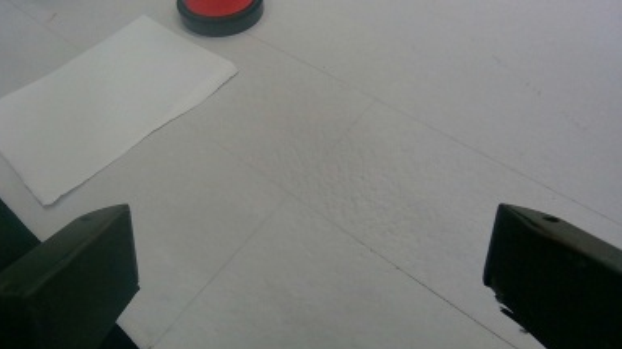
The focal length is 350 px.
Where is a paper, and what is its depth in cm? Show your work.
Location: (60, 127)
Edge pixels: (9, 160), (187, 41)
Size in pixels = sqrt((187 - 9)^2 + (160 - 41)^2) = 214 px
Physical size: about 14.7 cm
Depth = focal length * physical size / size in pixels = 350 * 14.7 / 214 = 24.0 cm
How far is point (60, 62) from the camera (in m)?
0.264
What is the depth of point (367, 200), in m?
0.196
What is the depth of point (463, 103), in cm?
22.9
